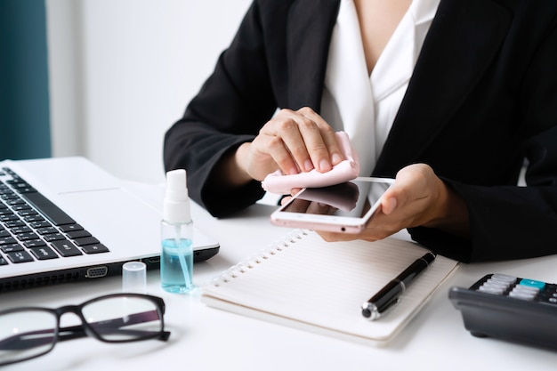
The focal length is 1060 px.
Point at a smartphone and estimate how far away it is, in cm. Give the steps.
Location: (334, 206)
Opposite edges: (270, 221), (393, 181)
Size in the image = √((393 − 270)² + (221 − 181)²) = 129 px
Actual size ≈ 10.4 cm
Depth = focal length × actual size / size in the image = 1060 × 10.4 / 129 = 85.5 cm
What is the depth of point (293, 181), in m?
0.922
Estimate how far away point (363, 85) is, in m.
1.185
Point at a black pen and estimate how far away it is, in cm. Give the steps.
Location: (395, 288)
Opposite edges: (365, 317), (432, 253)
Size in the image = √((432 − 365)² + (317 − 253)²) = 93 px
Actual size ≈ 7.2 cm
Depth = focal length × actual size / size in the image = 1060 × 7.2 / 93 = 82.1 cm
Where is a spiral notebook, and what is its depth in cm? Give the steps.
Location: (326, 285)
Opposite edges: (201, 288), (441, 283)
Size in the image = √((441 − 201)² + (288 − 283)²) = 240 px
Actual size ≈ 19.5 cm
Depth = focal length × actual size / size in the image = 1060 × 19.5 / 240 = 86.1 cm
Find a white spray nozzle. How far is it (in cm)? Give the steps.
Location: (176, 197)
Opposite edges: (176, 170), (177, 221)
Size in the image = √((177 − 176)² + (221 − 170)²) = 51 px
Actual size ≈ 4.1 cm
Depth = focal length × actual size / size in the image = 1060 × 4.1 / 51 = 85.2 cm
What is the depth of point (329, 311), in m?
0.809
